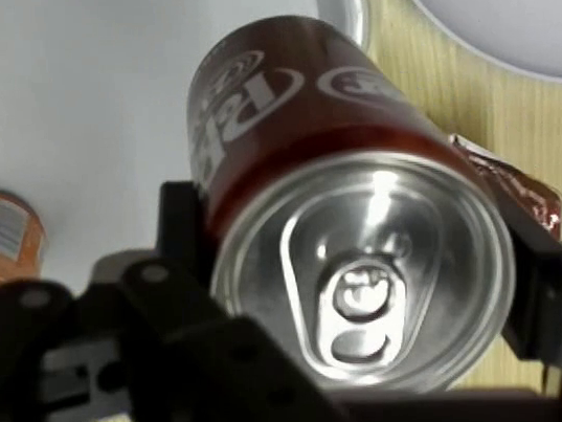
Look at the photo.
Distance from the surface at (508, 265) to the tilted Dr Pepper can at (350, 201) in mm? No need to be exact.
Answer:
approx 31mm
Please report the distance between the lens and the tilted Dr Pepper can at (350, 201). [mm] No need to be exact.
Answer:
140mm, roughly.
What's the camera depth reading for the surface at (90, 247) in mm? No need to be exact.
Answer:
Approximately 393mm.
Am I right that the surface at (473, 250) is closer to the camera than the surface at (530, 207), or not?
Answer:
Yes.
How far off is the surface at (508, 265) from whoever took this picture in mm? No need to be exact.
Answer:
Estimated at 145mm.
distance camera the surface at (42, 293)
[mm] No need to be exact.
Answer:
The camera is 115mm from the surface at (42, 293).
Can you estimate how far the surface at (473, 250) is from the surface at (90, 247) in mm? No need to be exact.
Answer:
Somewhere around 283mm.
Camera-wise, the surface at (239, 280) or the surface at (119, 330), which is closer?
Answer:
The surface at (119, 330) is closer.
